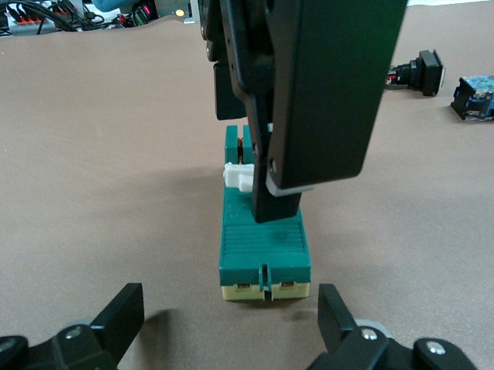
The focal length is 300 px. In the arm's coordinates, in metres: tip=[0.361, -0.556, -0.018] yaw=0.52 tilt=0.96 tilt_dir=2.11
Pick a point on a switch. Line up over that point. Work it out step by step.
Switch: pixel (265, 246)
Going straight down, the gripper lands at: (230, 301)
Error right in the picture ≈ 0.020 m
Error up in the picture ≈ 0.007 m
Picture right, in the arm's axes = (cos(yaw), sin(yaw)) = (cos(0.52), sin(0.52)) = (0.868, 0.497)
Picture up, in the arm's axes = (-sin(yaw), cos(yaw)) = (-0.497, 0.868)
Move = error right × picture right + error up × picture up = 0.020 × (0.868, 0.497) + 0.007 × (-0.497, 0.868) = (0.014, 0.016) m
Goal = tip + move = (0.361, -0.556) + (0.014, 0.016) = (0.375, -0.540) m
Distance to move = √(0.014² + 0.016²) = 0.021 m
Lined up before the move (within 0.02 m)? 0.021 ≥ 0.02, so no
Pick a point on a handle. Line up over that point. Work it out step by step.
Handle: pixel (237, 176)
Going straight down, the gripper lands at: (230, 301)
Error right in the picture ≈ 0.008 m
Error up in the picture ≈ 0.037 m
Picture right, in the arm's axes = (cos(yaw), sin(yaw)) = (cos(0.52), sin(0.52)) = (0.868, 0.497)
Picture up, in the arm's axes = (-sin(yaw), cos(yaw)) = (-0.497, 0.868)
Move = error right × picture right + error up × picture up = 0.008 × (0.868, 0.497) + 0.037 × (-0.497, 0.868) = (-0.011, 0.036) m
Goal = tip + move = (0.361, -0.556) + (-0.011, 0.036) = (0.350, -0.520) m
Distance to move = √((-0.011)² + 0.036²) = 0.038 m
Lined up before the move (within 0.02 m)? 0.038 ≥ 0.02, so no
